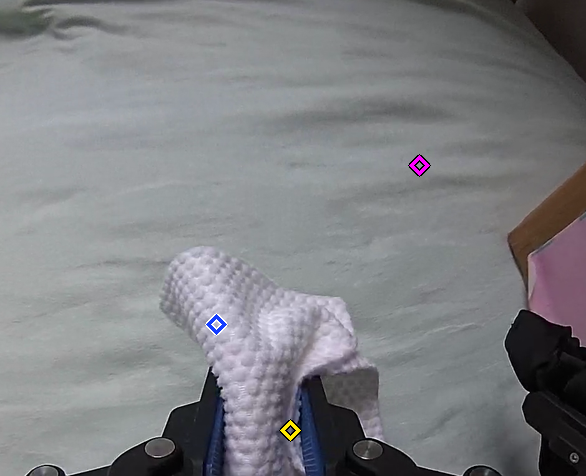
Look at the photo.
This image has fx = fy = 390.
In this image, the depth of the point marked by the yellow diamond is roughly 10.2 cm.
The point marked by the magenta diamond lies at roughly 26.9 cm from the camera.
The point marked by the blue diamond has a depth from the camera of 10.8 cm.
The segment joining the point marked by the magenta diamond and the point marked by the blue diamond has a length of 21.3 cm.
